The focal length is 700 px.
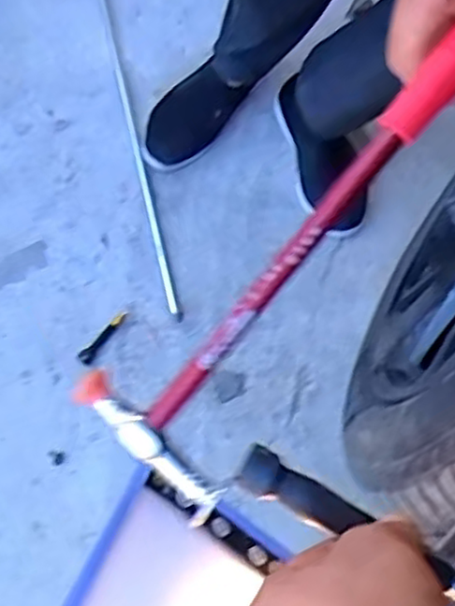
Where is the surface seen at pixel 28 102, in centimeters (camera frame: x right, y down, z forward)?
(-30.9, -31.1, 104.2)

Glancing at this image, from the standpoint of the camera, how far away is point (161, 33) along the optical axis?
1126 mm

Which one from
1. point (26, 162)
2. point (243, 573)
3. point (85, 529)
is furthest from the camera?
point (26, 162)

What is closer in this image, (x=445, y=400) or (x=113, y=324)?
(x=445, y=400)

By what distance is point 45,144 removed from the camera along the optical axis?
1.020m

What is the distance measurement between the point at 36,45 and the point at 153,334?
51.0 centimetres

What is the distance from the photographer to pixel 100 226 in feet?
3.250

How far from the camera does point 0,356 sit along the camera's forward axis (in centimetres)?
93.1

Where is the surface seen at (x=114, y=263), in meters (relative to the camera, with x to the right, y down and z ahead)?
(-0.161, -0.057, 0.981)

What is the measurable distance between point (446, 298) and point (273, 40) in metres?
0.403

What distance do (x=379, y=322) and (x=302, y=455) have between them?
203 millimetres

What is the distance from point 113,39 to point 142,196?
297mm

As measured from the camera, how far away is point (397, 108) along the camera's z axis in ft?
1.022

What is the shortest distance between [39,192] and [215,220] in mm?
264

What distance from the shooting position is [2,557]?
87.1 cm

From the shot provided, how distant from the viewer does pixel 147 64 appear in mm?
1104

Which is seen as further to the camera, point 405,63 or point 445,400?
point 445,400

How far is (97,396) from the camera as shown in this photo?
0.326 metres

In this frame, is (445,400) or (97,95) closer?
(445,400)

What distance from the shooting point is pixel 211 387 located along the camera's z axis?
0.946 m

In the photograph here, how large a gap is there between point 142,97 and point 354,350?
502 millimetres

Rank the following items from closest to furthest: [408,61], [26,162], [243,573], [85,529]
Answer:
[408,61]
[243,573]
[85,529]
[26,162]

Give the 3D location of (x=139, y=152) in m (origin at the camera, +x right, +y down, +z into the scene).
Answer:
(-0.134, -0.228, 1.034)
